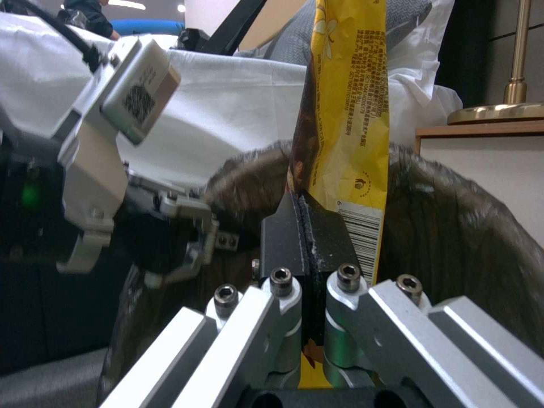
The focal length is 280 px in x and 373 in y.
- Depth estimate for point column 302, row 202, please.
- 5.5 in
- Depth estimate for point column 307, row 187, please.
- 5.7 in
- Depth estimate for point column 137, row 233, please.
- 6.4 in
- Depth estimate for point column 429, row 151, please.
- 20.0 in
